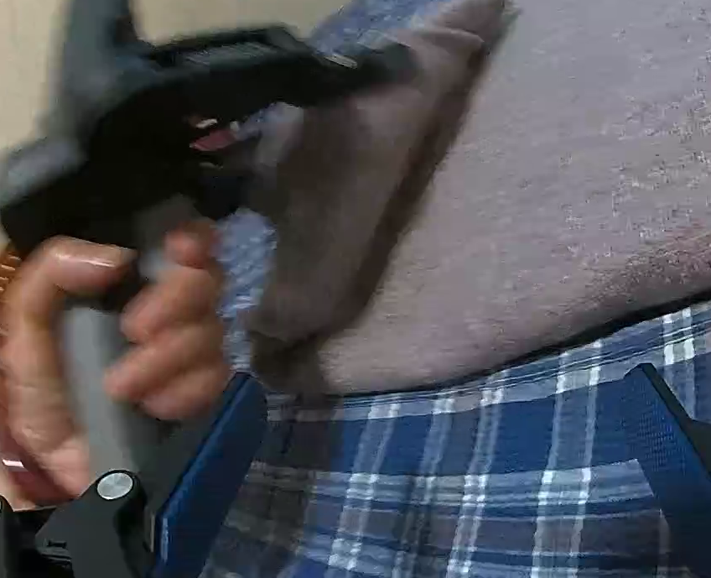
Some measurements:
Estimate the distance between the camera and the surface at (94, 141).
Approximately 14 cm.
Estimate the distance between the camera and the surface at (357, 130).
Approximately 22 cm.
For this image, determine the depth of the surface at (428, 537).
Approximately 16 cm.
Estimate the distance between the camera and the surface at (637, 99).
Approximately 16 cm.
